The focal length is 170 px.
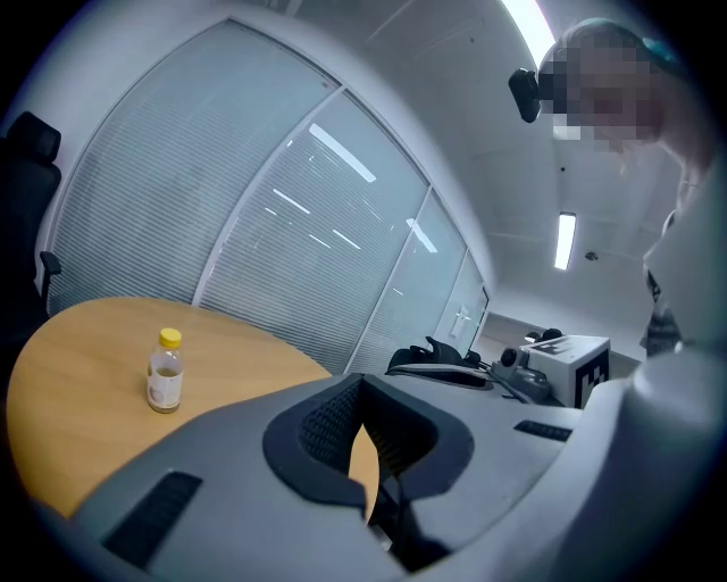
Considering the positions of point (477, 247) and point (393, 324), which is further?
point (477, 247)

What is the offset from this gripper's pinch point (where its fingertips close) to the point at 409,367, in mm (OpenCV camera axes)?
(34, 17, 36)

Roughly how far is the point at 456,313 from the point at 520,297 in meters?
2.327

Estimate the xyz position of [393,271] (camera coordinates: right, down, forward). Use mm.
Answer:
(245, -162, 1374)

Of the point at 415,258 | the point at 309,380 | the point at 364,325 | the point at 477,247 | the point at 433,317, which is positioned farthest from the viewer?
the point at 477,247

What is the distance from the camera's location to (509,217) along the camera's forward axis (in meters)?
2.354

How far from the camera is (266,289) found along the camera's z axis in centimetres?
88.4

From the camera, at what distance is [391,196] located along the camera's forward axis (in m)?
1.212

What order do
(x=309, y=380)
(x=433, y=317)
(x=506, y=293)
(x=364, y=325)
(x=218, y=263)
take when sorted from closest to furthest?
(x=309, y=380)
(x=218, y=263)
(x=364, y=325)
(x=433, y=317)
(x=506, y=293)

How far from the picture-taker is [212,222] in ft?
2.129

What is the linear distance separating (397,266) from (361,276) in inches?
13.50

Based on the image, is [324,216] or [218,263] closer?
[218,263]

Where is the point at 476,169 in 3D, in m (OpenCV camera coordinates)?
(1.622, -1.740, 1.897)

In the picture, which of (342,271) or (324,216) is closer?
(324,216)

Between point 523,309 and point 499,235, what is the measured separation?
177.0cm

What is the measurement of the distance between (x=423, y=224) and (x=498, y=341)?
163.13 inches

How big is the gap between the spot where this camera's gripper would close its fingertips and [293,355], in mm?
789

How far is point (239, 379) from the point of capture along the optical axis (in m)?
0.417

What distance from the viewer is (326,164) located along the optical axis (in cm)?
89.6

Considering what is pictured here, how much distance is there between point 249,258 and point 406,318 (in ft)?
4.503

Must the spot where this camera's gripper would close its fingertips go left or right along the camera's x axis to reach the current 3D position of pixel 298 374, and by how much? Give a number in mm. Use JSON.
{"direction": "left", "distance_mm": 270}

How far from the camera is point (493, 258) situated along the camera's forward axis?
2.874 m

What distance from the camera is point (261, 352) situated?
0.630m

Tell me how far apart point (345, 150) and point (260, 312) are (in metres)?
1.138

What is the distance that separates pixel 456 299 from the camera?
219.8 centimetres

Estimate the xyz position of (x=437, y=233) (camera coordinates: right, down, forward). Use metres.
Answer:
(0.766, -0.592, 1.637)

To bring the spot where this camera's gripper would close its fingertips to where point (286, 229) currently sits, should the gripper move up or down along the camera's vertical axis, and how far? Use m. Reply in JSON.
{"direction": "up", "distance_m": 0.397}
